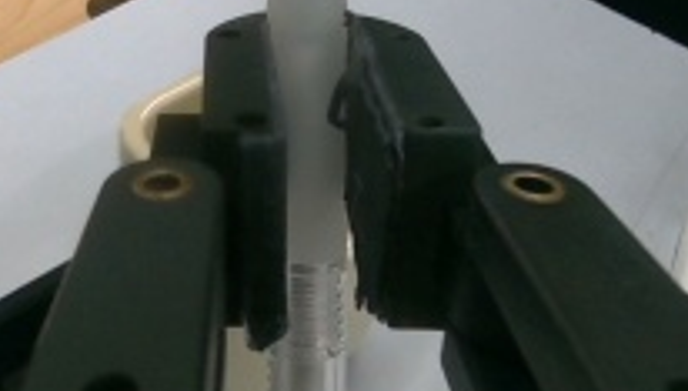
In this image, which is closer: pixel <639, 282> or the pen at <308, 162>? pixel <639, 282>
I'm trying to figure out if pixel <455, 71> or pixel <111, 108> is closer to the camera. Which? pixel <111, 108>
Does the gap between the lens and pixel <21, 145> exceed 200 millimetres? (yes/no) yes
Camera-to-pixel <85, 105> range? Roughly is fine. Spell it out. three hundred fifty-six millimetres
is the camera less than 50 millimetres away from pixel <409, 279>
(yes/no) no
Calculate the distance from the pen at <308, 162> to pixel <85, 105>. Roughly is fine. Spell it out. two hundred eighty-four millimetres
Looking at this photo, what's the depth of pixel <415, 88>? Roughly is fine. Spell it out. ninety-four millimetres
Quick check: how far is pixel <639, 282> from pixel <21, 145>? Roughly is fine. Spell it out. three hundred seventeen millimetres
